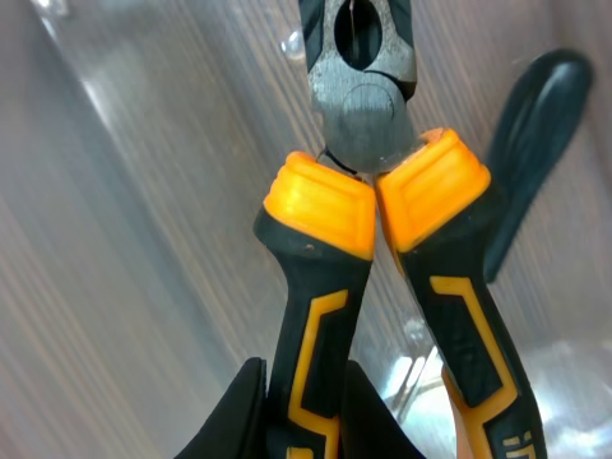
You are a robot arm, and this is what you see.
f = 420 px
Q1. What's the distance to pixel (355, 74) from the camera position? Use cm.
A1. Roughly 7.5cm

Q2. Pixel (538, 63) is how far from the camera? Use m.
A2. Roughly 0.136m

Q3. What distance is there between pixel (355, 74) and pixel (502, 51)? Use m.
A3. Roughly 0.092m

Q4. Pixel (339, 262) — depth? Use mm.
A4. Roughly 69mm

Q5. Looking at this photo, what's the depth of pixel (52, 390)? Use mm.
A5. Roughly 196mm

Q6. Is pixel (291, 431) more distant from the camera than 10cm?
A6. Nope

